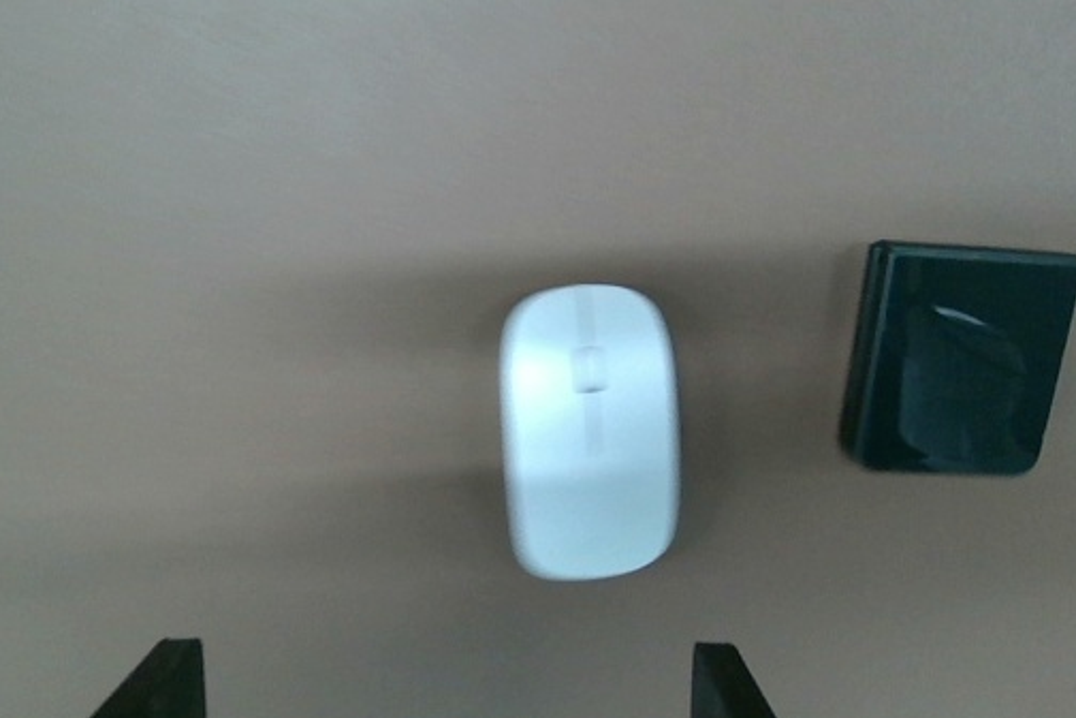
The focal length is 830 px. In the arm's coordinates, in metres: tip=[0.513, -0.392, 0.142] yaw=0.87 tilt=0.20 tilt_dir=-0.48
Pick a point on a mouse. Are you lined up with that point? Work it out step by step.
Mouse: pixel (588, 362)
Going straight down, the gripper lands at: (455, 402)
Error right in the image ≈ 0.047 m
Error up in the image ≈ 0.019 m
Image right, in the arm's axes = (cos(yaw), sin(yaw)) = (cos(0.87), sin(0.87)) = (0.645, 0.764)
Image up, in the arm's axes = (-sin(yaw), cos(yaw)) = (-0.764, 0.645)
Move = error right × image right + error up × image up = 0.047 × (0.645, 0.764) + 0.019 × (-0.764, 0.645) = (0.016, 0.048) m
Goal = tip + move = (0.513, -0.392) + (0.016, 0.048) = (0.529, -0.344) m
Length of the move = √(0.016² + 0.048²) = 0.051 m
Lined up (within 0.02 m)? 0.051 ≥ 0.02, so no
